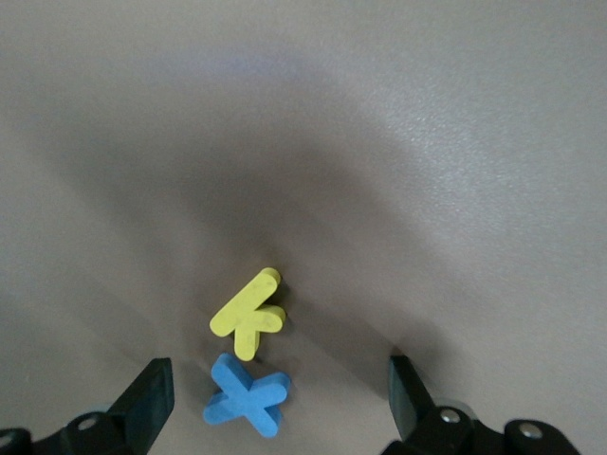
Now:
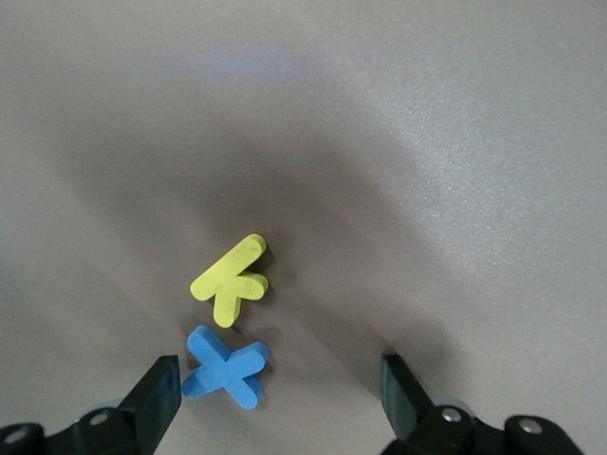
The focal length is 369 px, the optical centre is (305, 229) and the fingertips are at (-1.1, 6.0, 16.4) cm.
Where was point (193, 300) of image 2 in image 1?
[212, 333]
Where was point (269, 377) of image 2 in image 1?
[288, 402]
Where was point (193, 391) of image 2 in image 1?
[215, 418]
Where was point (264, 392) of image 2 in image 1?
[286, 418]
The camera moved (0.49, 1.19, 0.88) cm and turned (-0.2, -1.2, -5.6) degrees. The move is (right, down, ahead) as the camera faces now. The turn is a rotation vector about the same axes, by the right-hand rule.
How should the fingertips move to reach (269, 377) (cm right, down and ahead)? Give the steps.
Match in image 1: (288, 402)
Lens distortion: small
Without the rotation = (288, 402) rotated by (0.2, 1.2, 5.6) degrees = (279, 398)
Shift in y = 398 - 377 = 21 px
Pixels from centre = 398 - 229 = 169 px
Depth = (focal length · move down - pixels from centre · move ahead) / shift = (369 · 1.19 - 169 · 0.88) / 21 = (439.11 - 148.72) / 21 = 290.39 / 21 = 13.8 cm
Right of the camera = (x - centre x) · depth / focal length = (269 - 305) · 13.8 / 369 = -1.3 cm
Down from the camera = (y - centre y) · depth / focal length = (377 - 229) · 13.8 / 369 = 5.5 cm
Offset = (right, down, depth) - fingertips = (-1.3, 5.5, 13.8) - (-1.1, 6.0, 16.4) = (-0.2, -0.5, -2.6) cm
Would closing now pinch that exact spot? maybe
